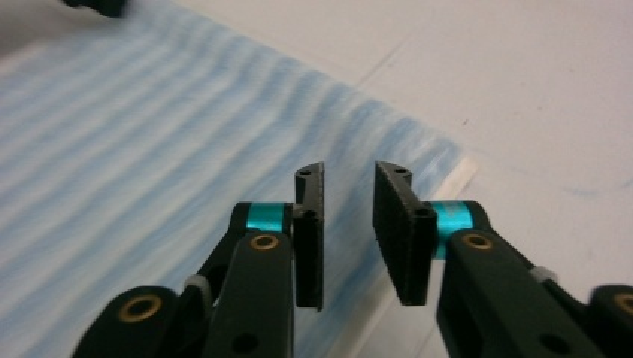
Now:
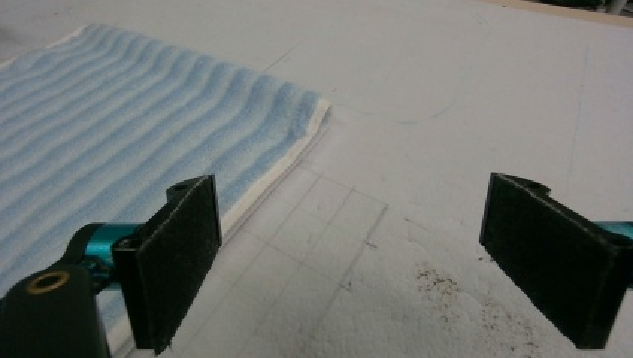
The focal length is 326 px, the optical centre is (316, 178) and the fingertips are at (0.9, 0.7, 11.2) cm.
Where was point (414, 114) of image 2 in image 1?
[591, 178]
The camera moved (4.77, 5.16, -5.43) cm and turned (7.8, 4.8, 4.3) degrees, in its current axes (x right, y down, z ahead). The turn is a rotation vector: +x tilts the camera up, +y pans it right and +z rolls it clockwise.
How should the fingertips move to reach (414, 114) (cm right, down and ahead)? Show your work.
In image 1: (591, 178)
Lens distortion: small
Without the rotation = (591, 178) rotated by (-7.8, -4.8, -4.3) degrees = (549, 203)
Shift in x = 549 - 414 = 135 px
Pixels from centre = 549 - 316 = 233 px
Depth = (focal length * move right - pixels from centre * move ahead) / shift = (326 * 4.77 - 233 * (-5.43)) / 135 = (1555.02 - (-1265.19)) / 135 = 2820.21 / 135 = 20.9 cm
Right of the camera = (x - centre x) * depth / focal length = (414 - 316) * 20.9 / 326 = 6.3 cm
Down from the camera = (y - centre y) * depth / focal length = (114 - 178) * 20.9 / 326 = -4.1 cm
From the fingertips = (right, down, depth) - fingertips = (6.3, -4.1, 20.9) - (0.9, 0.7, 11.2) = (5.4, -4.8, 9.7) cm
Would closing now pinch that exact spot? no
